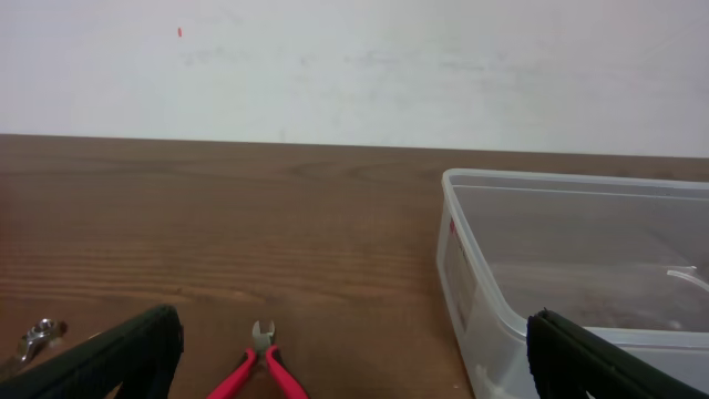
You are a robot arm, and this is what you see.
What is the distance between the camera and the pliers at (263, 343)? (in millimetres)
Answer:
roughly 276 mm
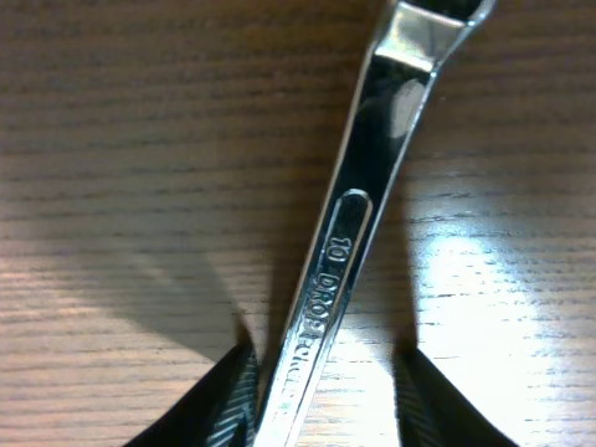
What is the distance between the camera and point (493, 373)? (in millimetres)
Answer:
roughly 94 mm
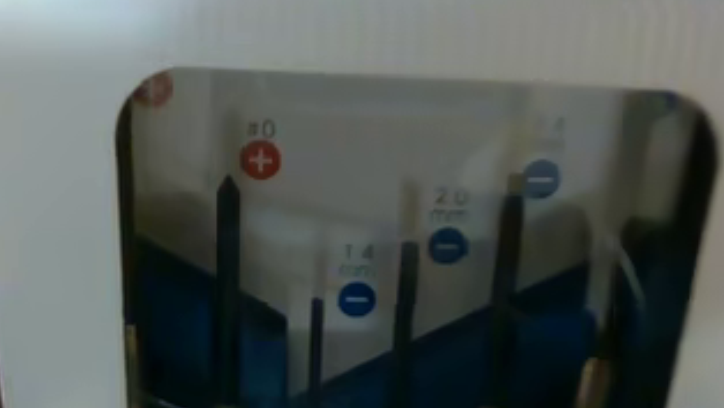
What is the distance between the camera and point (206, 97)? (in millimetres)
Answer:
roughly 78 mm
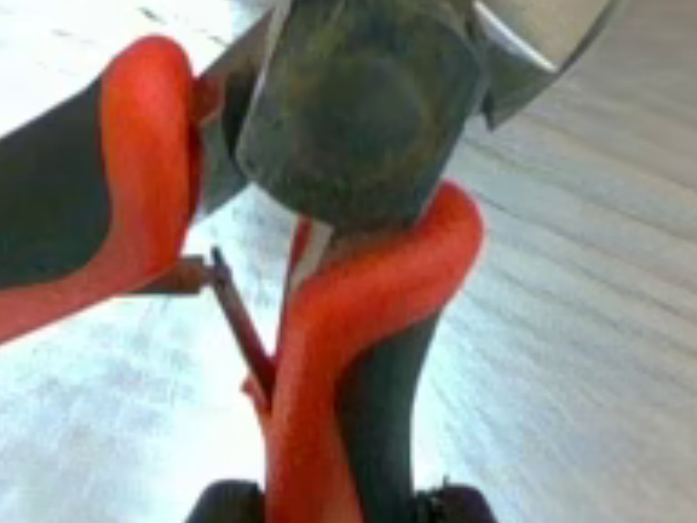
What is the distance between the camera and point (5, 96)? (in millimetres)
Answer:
roughly 131 mm
